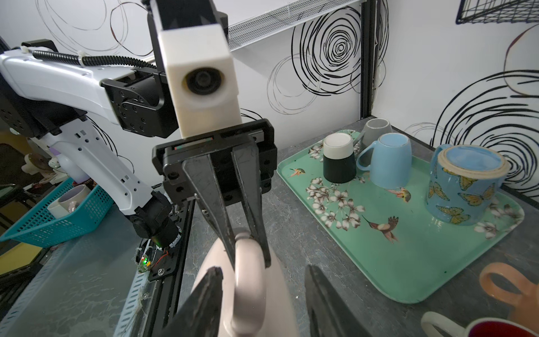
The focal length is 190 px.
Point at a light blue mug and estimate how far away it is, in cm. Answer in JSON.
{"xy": [390, 166], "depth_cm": 42.4}
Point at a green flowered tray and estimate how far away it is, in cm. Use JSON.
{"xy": [410, 257], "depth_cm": 33.3}
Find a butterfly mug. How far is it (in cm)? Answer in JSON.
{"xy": [468, 169], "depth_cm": 30.0}
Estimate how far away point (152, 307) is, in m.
0.399
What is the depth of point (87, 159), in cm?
35.2
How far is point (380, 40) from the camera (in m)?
0.635
